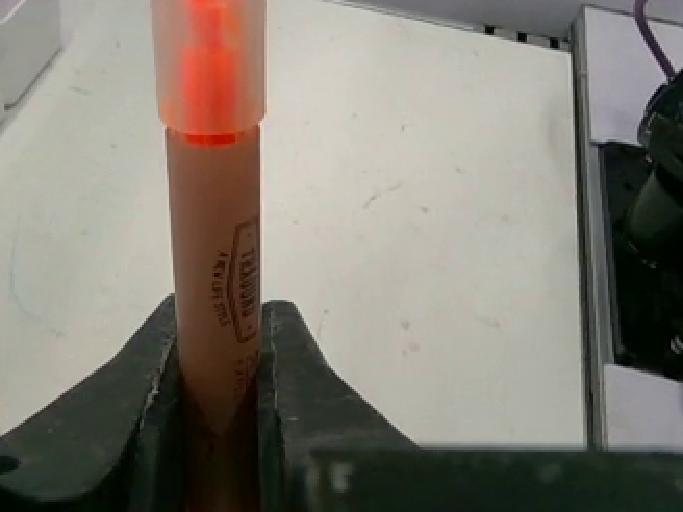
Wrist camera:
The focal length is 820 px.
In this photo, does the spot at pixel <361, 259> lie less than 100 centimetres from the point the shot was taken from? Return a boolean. True
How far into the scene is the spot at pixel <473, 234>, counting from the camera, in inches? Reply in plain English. The spot at pixel <473, 234> sits 22.0 inches from the camera.
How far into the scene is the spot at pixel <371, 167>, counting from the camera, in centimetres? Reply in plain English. The spot at pixel <371, 167> appears at a camera distance of 58.4 centimetres.
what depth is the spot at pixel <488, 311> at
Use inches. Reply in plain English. The range from the camera to the spot at pixel <488, 311> is 20.4 inches.
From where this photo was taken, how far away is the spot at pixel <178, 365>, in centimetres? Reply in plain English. Measured from the camera, the spot at pixel <178, 365> is 11.0 centimetres away.
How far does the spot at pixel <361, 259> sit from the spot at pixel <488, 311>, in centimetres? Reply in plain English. Measured in 3D, the distance from the spot at pixel <488, 311> to the spot at pixel <361, 259> is 8.5 centimetres.
